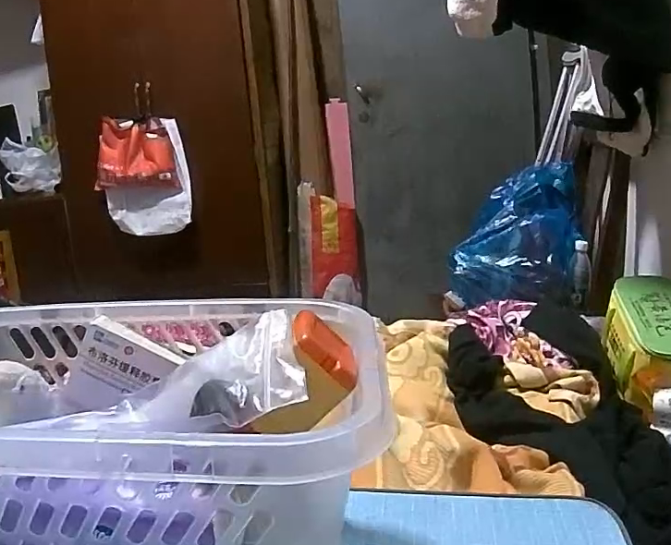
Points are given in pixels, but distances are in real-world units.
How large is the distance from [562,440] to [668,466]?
0.176 meters

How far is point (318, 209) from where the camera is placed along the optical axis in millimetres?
2694

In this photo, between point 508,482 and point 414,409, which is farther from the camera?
point 414,409

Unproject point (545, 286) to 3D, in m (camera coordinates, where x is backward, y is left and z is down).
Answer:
(-1.559, -0.490, 0.020)

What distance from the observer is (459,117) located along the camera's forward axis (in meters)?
2.691

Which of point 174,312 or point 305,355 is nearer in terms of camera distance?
point 305,355

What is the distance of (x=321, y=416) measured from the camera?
0.941ft

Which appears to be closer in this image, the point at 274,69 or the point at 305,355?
the point at 305,355

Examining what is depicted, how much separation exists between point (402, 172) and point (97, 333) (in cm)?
241.5

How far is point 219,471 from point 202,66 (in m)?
2.360

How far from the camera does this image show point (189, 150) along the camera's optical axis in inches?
98.31

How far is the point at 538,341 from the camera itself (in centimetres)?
125.1

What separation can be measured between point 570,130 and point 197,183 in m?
1.365

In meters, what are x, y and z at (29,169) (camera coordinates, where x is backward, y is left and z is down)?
(-2.656, 1.244, -0.465)

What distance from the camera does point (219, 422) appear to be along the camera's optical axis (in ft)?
1.003

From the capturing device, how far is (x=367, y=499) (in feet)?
1.433

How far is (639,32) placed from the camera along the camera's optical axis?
1189mm

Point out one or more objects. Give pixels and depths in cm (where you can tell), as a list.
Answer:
- plastic bag [237,378]: 30.6 cm
- clear plastic basket [71,461]
- white medicine box [127,350]: 40.6 cm
- green box [658,322]: 115.1 cm
- light blue table [478,535]: 39.9 cm
